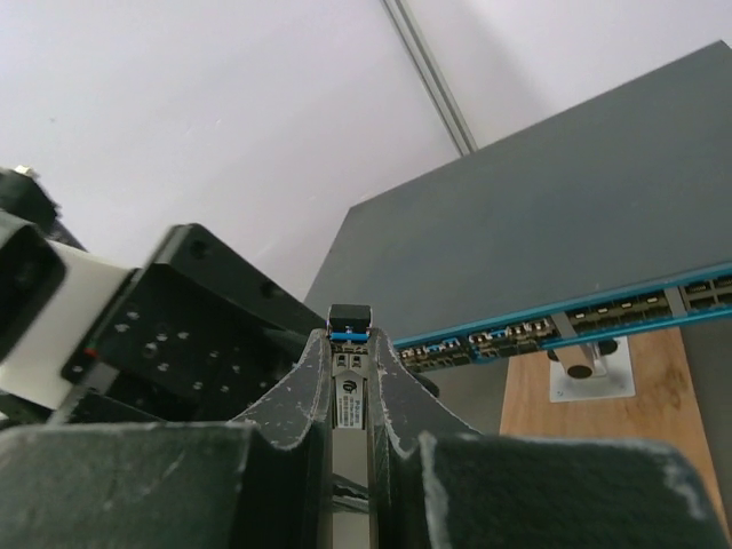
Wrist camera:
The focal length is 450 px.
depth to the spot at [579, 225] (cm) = 33.7
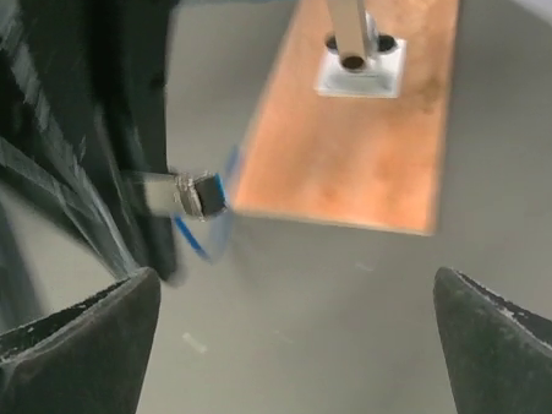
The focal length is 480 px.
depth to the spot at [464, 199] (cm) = 49.2
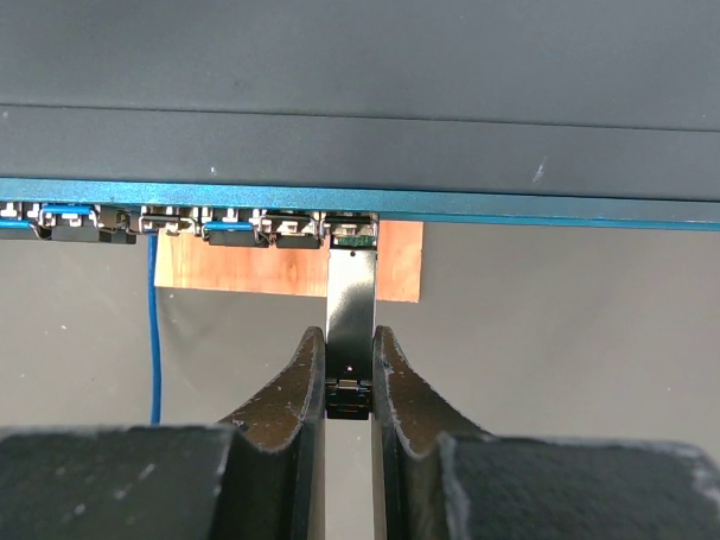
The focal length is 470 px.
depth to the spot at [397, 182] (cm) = 10.3
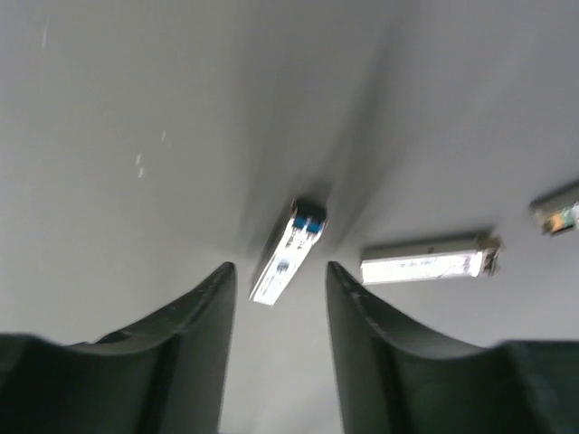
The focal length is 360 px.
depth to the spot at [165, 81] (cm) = 11.2
